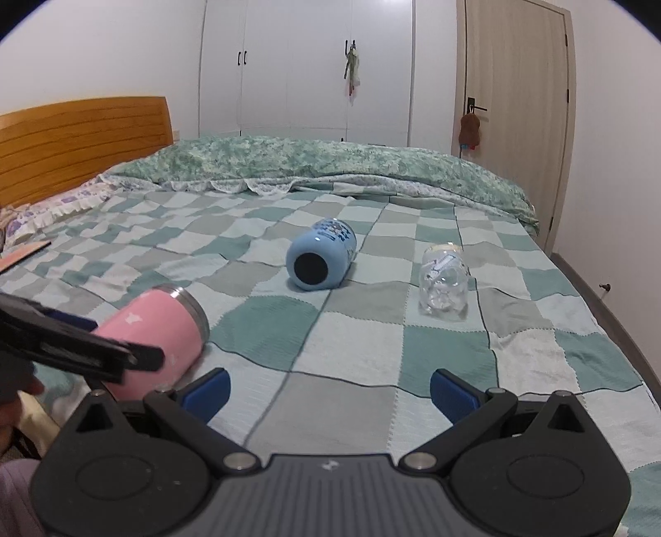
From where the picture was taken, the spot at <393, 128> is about 1845 mm away.
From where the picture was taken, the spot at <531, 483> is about 43 mm away.
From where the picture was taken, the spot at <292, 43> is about 1663 mm away.
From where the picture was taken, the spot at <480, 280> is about 430 mm away.
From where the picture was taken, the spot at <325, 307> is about 366 mm away.
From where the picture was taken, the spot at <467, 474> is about 51 mm away.
